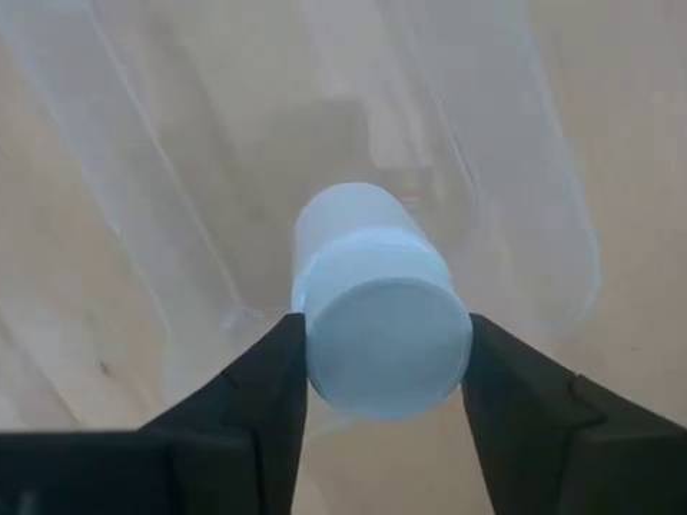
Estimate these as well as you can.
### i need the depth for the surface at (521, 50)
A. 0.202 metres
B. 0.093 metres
A

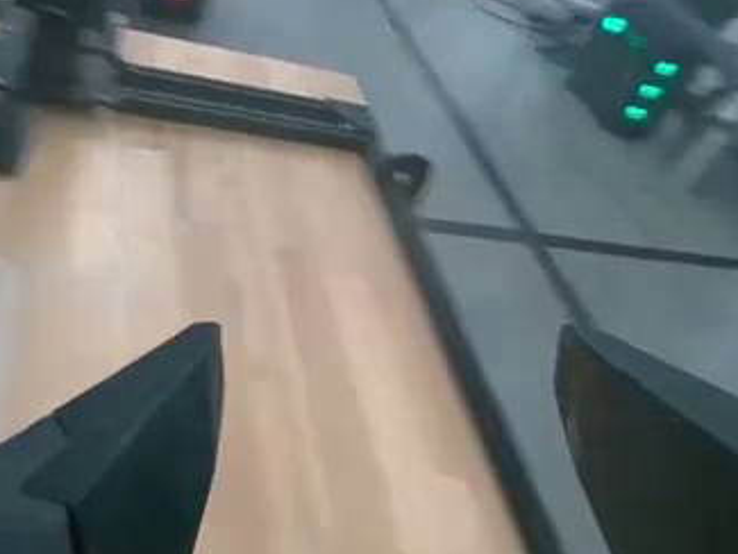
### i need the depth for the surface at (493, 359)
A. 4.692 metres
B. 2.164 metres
B

